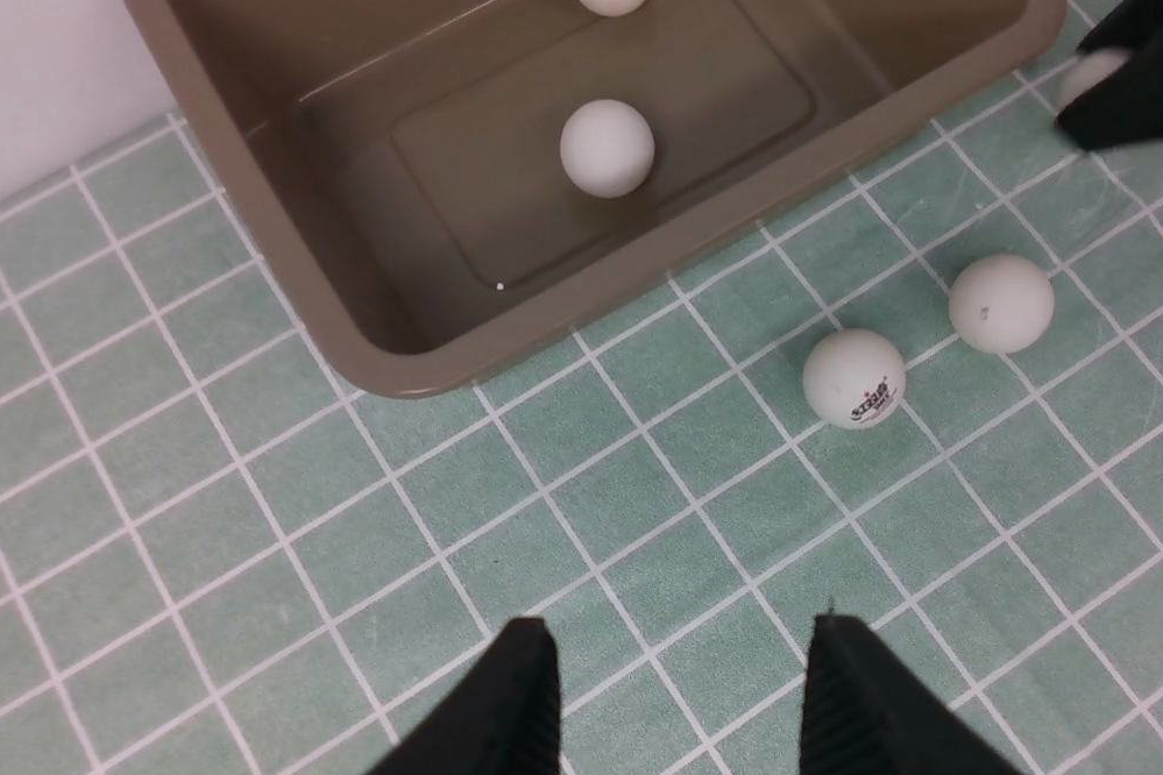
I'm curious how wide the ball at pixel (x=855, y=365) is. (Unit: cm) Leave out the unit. 3.9
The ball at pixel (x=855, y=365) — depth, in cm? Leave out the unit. 40.4
